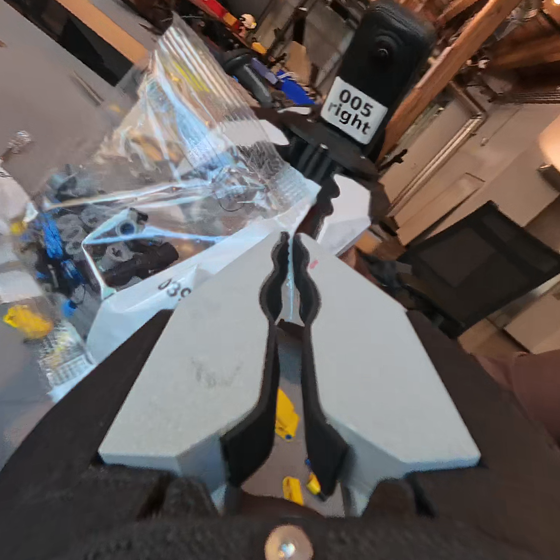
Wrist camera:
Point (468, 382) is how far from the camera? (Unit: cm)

~7.6 centimeters

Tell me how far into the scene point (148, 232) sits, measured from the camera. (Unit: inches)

~5.7 inches

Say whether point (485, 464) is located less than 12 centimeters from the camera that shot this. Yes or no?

yes

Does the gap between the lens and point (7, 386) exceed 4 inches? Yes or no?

yes

